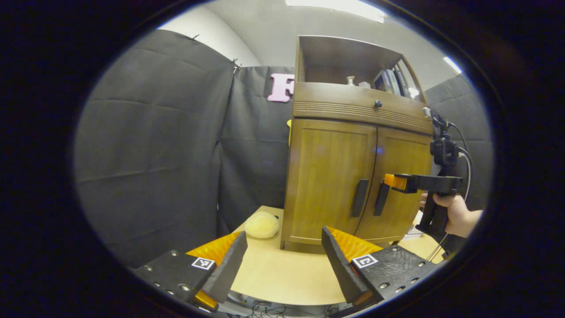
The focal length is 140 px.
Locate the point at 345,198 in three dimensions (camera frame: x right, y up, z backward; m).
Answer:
(0.213, -0.143, -0.420)

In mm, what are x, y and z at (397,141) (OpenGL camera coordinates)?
(396, 76, -356)

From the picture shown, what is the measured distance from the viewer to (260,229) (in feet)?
1.915

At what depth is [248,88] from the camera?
102.9cm

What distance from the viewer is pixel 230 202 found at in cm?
102.1

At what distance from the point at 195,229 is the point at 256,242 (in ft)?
1.514

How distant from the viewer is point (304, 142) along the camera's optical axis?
1.435 ft

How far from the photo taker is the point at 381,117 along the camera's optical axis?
0.364 metres

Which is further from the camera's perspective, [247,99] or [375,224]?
[247,99]

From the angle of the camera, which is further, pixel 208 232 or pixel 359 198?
pixel 208 232

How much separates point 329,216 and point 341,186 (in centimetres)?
13.2

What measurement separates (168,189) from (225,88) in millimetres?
961

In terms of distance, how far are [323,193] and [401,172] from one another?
301mm

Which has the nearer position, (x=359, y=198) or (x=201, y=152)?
(x=359, y=198)

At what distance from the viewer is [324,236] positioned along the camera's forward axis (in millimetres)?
136

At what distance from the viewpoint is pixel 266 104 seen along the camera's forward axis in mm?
1029

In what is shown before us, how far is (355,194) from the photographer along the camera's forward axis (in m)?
0.410

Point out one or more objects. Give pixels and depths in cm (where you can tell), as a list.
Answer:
- wooden shoe cabinet (353, 176): 40.9 cm
- table (282, 273)
- round knob (378, 104): 35.4 cm
